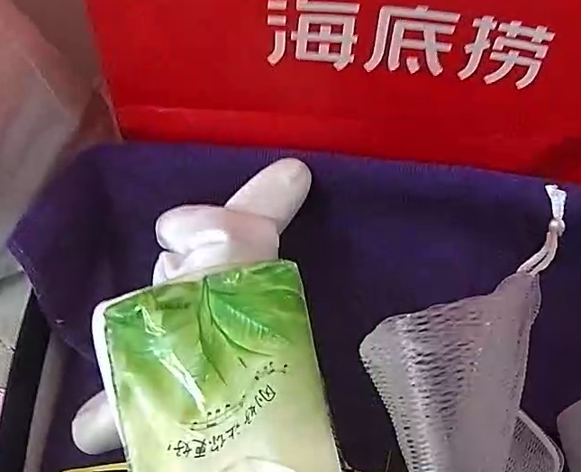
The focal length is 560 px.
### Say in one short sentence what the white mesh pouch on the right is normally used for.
It is normally used to hold soap and work up a lather.

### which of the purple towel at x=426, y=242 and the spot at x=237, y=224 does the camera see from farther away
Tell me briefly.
Looks like the purple towel.

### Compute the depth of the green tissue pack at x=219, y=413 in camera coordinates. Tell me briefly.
It's about 127 millimetres away.

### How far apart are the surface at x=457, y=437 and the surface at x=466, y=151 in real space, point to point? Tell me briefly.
Roughly 140 millimetres in a straight line.

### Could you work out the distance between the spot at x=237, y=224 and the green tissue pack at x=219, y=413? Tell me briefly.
About 64 millimetres, straight-line.

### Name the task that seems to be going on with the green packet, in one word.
Grasping

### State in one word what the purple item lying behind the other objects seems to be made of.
Fabric

